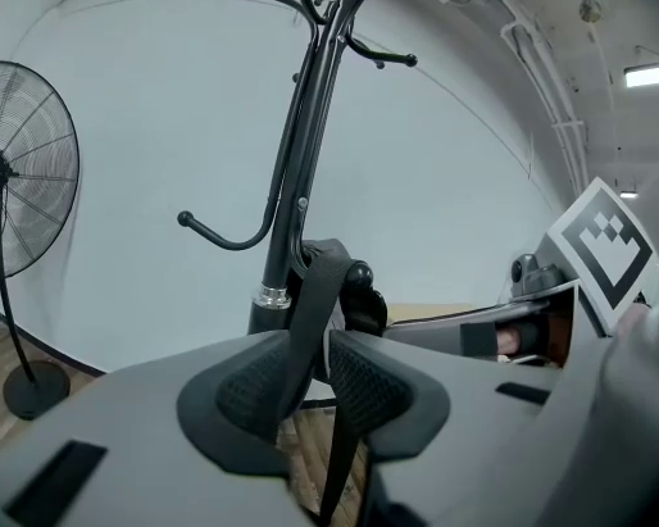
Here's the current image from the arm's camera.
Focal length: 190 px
camera depth of the spot at pixel x=435, y=87 = 88.2 centimeters
camera depth of the spot at pixel x=348, y=59 = 66.8 centimeters
camera depth of the spot at pixel x=313, y=91 = 19.2 centimeters
camera depth of the spot at pixel x=295, y=264 = 23.6 centimeters
camera depth of the spot at pixel x=380, y=235 = 96.4 centimeters
camera depth of the spot at pixel x=446, y=227 = 114.4 centimeters
